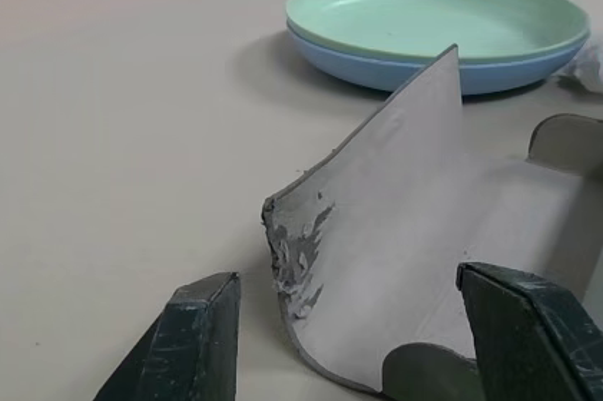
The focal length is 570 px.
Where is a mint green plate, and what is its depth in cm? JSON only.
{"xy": [512, 20], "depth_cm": 39.3}
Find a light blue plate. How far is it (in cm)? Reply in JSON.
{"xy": [384, 75], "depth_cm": 29.4}
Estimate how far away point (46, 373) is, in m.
0.160
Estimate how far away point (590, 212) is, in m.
0.216
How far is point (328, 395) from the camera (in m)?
0.147
